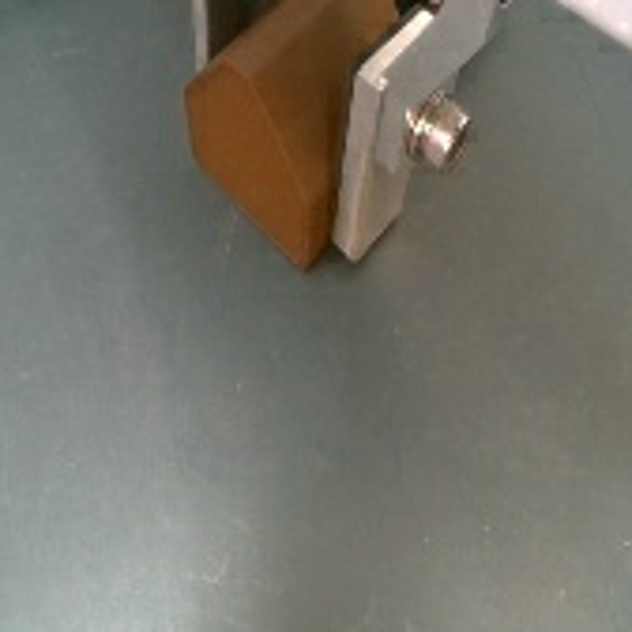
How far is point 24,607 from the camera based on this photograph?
0.358ft

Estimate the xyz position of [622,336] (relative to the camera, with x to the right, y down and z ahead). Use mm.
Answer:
(69, 3, 140)

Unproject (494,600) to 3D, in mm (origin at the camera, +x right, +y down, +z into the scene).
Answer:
(33, 40, 117)

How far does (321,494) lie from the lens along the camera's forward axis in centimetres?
12.2

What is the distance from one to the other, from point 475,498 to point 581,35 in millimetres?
114

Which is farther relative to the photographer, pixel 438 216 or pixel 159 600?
pixel 438 216

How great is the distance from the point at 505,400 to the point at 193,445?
0.220 feet

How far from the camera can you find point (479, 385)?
0.436 ft

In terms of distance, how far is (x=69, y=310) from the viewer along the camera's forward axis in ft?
0.435

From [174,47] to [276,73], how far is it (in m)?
0.057

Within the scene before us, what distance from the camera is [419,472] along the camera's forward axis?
12.5 cm

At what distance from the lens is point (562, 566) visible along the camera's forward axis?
0.394 ft

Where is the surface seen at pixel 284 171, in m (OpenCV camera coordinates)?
(-0.007, -0.024, 0.128)

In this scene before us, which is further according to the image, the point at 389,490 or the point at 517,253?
the point at 517,253

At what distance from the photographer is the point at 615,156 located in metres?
0.160

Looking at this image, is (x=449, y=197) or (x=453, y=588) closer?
(x=453, y=588)

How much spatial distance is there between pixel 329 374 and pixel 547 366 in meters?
0.048

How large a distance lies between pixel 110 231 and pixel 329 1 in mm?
67

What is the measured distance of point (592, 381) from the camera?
5.33 inches

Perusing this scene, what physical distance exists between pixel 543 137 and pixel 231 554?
0.373 feet

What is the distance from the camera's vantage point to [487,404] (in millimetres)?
131
